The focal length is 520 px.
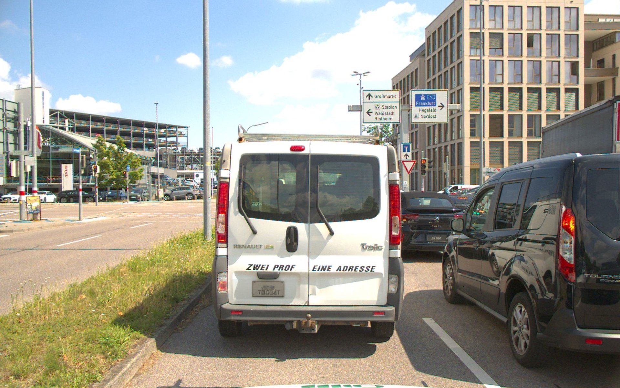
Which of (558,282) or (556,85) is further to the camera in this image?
(556,85)

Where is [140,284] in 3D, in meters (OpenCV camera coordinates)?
(-2.37, 1.21, 7.11)

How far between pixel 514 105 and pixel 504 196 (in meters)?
71.3

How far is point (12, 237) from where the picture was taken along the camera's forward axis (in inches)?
708

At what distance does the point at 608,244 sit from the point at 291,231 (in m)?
2.60

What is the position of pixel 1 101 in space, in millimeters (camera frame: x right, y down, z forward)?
(-16895, -4567, 28059)

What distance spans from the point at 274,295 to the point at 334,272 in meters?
0.61

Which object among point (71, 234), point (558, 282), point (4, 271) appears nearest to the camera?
point (558, 282)

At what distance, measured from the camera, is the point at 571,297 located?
4.06 m

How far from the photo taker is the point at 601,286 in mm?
4065

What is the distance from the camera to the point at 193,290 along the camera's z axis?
23.9 feet

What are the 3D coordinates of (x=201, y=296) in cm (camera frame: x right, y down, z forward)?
(-153, 136, 704)

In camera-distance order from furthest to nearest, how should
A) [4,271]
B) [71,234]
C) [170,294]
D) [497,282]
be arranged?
[71,234], [4,271], [170,294], [497,282]

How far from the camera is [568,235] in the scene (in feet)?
13.7

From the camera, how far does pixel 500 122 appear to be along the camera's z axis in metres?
71.2

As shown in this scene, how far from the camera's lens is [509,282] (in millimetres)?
5172

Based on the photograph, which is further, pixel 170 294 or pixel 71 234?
pixel 71 234

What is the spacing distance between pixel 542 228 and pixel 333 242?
1840 millimetres

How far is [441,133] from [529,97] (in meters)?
13.2

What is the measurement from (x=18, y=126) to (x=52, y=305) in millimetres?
27506

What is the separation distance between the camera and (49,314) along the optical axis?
5.74m

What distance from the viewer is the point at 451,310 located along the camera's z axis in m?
6.83

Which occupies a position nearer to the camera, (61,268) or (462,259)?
(462,259)
